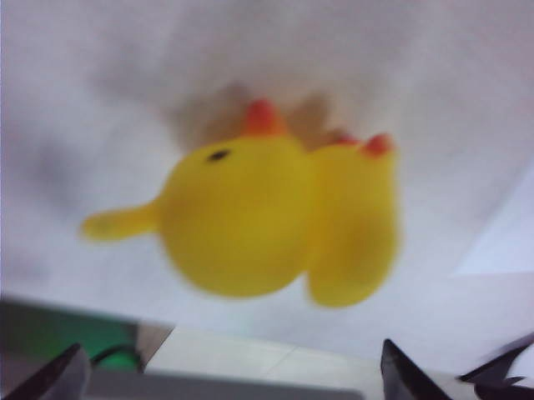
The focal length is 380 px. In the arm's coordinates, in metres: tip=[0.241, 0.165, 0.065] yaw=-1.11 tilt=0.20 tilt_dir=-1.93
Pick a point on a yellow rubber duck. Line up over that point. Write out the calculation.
Yellow rubber duck: at (254, 212)
Going straight down, the gripper lands at: (231, 239)
Offset right in the image ~ 0.006 m
Offset up in the image ~ 0.039 m
Image right, in the arm's axes = (cos(yaw), sin(yaw)) = (cos(-1.11), sin(-1.11)) = (0.445, -0.896)
Image up, in the arm's axes = (-sin(yaw), cos(yaw)) = (0.896, 0.445)
Move = offset right * image right + offset up * image up = 0.006 * (0.445, -0.896) + 0.039 * (0.896, 0.445) = (0.038, 0.012) m
Goal = tip + move = (0.241, 0.165) + (0.038, 0.012) = (0.279, 0.177) m
Distance to move = sqrt(0.038**2 + 0.012**2) = 0.040 m
Lined up before moving (within 0.02 m)? 0.040 >= 0.02, so no
